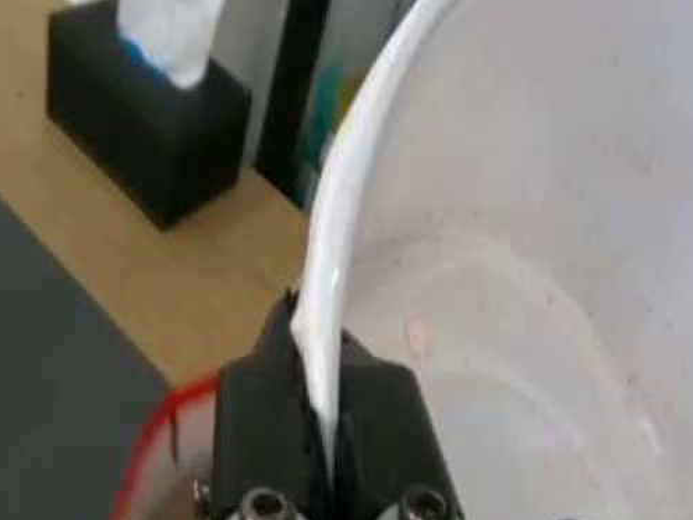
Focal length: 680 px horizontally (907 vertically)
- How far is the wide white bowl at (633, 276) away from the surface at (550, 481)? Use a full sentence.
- Taking depth into account, the wide white bowl at (633, 276) and the surface at (550, 481) are 5.2 centimetres apart.
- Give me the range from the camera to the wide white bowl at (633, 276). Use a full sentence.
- The camera is separated from the wide white bowl at (633, 276) by 21.6 centimetres.
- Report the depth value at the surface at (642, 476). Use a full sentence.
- In camera coordinates, the surface at (642, 476) has a depth of 21.6 centimetres.
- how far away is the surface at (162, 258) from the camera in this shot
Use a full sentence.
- From where the picture was taken, the surface at (162, 258) is about 68.5 centimetres away.
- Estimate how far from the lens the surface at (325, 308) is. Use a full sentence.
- The z-distance from the camera to the surface at (325, 308) is 11.4 centimetres.
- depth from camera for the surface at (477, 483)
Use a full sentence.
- The surface at (477, 483) appears at a camera distance of 19.4 centimetres.
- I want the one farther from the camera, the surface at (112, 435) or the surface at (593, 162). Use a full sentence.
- Between the surface at (112, 435) and the surface at (593, 162), the more distant from the lens is the surface at (112, 435).
